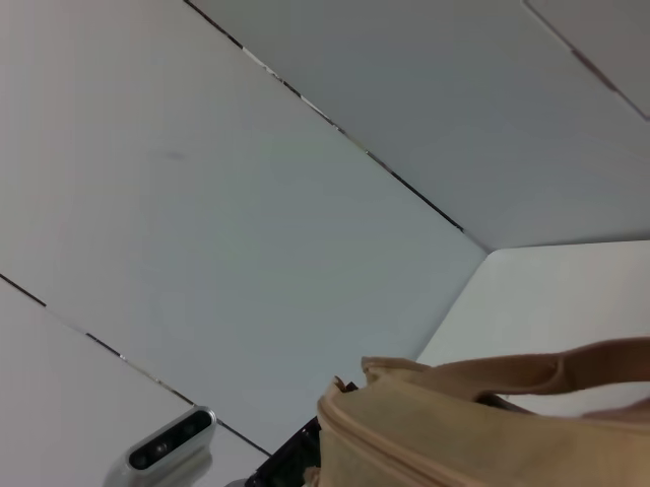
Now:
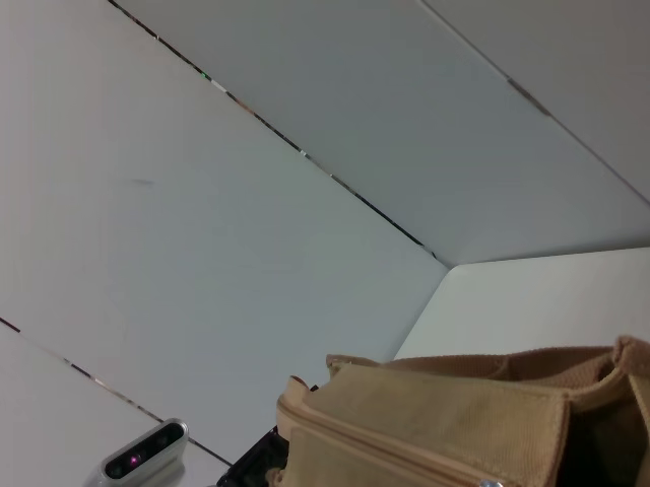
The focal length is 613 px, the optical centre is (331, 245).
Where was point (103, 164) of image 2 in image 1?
[132, 138]
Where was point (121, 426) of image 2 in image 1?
[148, 405]
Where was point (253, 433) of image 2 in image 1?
[281, 416]
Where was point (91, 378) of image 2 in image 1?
[120, 357]
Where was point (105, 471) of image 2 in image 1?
[129, 461]
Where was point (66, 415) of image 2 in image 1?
[93, 393]
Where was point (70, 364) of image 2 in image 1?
[98, 342]
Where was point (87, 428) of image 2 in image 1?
[115, 407]
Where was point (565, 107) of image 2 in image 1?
[632, 81]
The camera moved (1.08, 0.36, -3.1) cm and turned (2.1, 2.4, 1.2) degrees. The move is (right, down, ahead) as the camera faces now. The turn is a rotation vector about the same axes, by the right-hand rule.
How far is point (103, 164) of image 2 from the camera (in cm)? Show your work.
In image 1: (132, 138)
Lens distortion: small
Corrected for the turn = (132, 138) rotated by (-2.1, -2.4, -1.2) degrees = (102, 164)
Parallax in x = 102 - 103 = -1 px, too small to triangulate
Depth ≈ 79.5 cm
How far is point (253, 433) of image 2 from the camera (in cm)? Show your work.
In image 1: (281, 416)
Lens distortion: small
Corrected for the turn = (281, 416) rotated by (-2.1, -2.4, -1.2) degrees = (258, 443)
Parallax in y = 443 - 433 = 10 px
Pixels from centre = 443 - 245 = 198 px
Depth = (focal length × move down - pixels from centre × move ahead) / parallax = (613 × 0.36 - 198 × (-3.1)) / 10 = (220.68 - (-613.8)) / 10 = 834.48 / 10 = 83.4 cm
